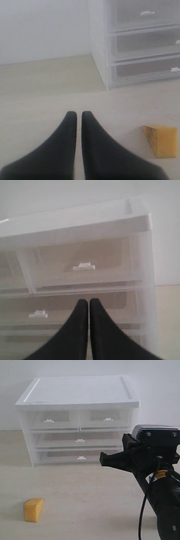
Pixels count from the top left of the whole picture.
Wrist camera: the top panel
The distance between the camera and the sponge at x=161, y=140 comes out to 12 inches.
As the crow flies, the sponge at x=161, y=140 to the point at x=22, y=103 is 13 inches.
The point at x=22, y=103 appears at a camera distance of 18 inches.
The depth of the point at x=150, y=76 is 19 inches.
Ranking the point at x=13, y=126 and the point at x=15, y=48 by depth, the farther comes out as the point at x=15, y=48.
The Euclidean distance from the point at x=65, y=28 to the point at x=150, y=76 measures 13 inches.
